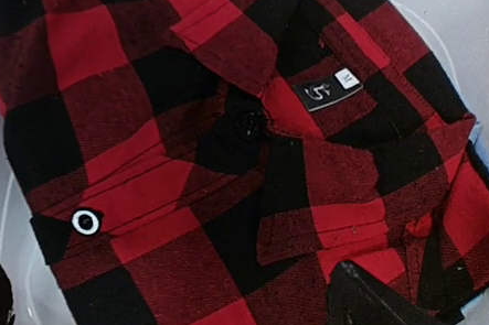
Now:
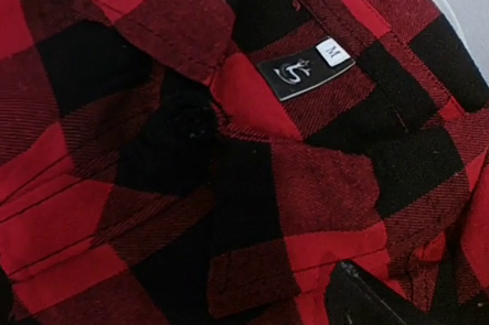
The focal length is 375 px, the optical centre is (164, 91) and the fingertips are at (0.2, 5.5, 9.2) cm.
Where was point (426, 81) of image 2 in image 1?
[416, 101]
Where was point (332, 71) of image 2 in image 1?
[346, 92]
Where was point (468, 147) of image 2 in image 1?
[446, 148]
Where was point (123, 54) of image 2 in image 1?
[197, 73]
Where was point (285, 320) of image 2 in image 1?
[311, 271]
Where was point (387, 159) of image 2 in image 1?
[385, 154]
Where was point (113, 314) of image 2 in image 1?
[186, 262]
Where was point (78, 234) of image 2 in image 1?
[167, 199]
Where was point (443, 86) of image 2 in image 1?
[428, 105]
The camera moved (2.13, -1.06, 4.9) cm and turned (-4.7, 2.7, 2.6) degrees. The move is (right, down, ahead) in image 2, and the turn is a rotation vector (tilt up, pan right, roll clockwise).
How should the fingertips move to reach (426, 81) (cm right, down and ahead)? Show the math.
In image 1: (416, 101)
Lens distortion: too large to triangulate
Depth ≈ 11.9 cm
Right of the camera ≈ 10.0 cm
Down from the camera ≈ -0.4 cm
From the fingertips = (right, down, depth) − fingertips = (10.0, -0.4, 11.9) − (0.2, 5.5, 9.2) = (9.8, -5.9, 2.7) cm
Would closing now pinch that exact spot? no
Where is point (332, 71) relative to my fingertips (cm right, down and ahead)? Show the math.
In image 1: (346, 92)
Lens distortion: noticeable, but triangulation still works here
Without the rotation = (346, 92) rotated by (4.7, -2.7, -2.6) degrees = (324, 54)
Parallax in y = 54 − 71 = -17 px
Pixels from centre = 54 − 91 = -37 px
Depth = (focal length × move down − pixels from centre × move ahead) / parallax = (375 × (-1.06) − (-37) × 4.9) / (-17) = (-397.5 − (-181.3)) / (-17) = -216.2 / (-17) = 12.7 cm
Right of the camera ≈ 6.2 cm
Down from the camera ≈ -0.7 cm
From the fingertips = (right, down, depth) − fingertips = (6.2, -0.7, 12.7) − (0.2, 5.5, 9.2) = (6.0, -6.2, 3.5) cm
Would closing now pinch that exact spot? no
